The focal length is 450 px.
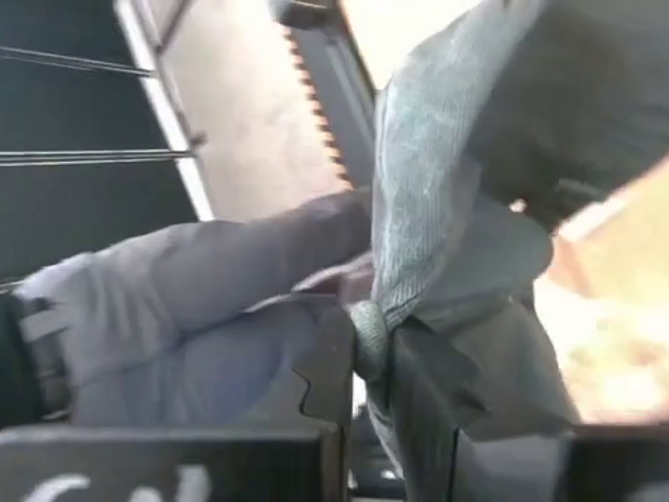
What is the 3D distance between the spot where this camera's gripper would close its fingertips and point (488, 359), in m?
0.03

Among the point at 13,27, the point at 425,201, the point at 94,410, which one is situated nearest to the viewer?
the point at 425,201

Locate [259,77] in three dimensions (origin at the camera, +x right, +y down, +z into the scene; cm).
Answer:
(-33.9, -78.7, 205.6)

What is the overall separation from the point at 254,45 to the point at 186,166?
0.87 m

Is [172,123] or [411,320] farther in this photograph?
[172,123]

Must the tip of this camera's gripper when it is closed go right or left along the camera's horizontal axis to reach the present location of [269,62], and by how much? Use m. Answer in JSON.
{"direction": "left", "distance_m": 0.294}

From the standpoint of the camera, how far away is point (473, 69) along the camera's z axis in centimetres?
8.9

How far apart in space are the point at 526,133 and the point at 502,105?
0.034ft

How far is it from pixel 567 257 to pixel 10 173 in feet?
7.88

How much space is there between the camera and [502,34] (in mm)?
90

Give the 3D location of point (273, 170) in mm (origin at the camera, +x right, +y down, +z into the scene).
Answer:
(-283, -373, 2114)

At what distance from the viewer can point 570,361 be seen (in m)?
0.33

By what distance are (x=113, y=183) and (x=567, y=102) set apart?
2537 millimetres

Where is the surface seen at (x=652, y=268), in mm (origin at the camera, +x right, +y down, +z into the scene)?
(200, 11, 282)

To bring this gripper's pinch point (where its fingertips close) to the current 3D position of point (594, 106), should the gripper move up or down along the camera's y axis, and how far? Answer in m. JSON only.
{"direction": "up", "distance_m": 0.055}

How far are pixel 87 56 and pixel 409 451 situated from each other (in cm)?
295.9

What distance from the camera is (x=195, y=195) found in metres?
2.57

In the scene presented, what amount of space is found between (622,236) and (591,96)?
221mm

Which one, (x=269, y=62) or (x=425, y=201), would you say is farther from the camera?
(x=269, y=62)

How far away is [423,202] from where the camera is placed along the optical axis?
0.09 metres

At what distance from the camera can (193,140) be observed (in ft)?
8.52

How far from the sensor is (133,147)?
2.47 m

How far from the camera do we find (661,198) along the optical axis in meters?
0.27

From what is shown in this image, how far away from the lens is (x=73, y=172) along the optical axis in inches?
87.15

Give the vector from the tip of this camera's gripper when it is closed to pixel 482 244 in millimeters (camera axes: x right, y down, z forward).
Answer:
(26, -21, 2)

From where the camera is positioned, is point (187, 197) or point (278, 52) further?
point (187, 197)

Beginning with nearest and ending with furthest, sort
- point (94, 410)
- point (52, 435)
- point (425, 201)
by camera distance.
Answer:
point (52, 435)
point (425, 201)
point (94, 410)
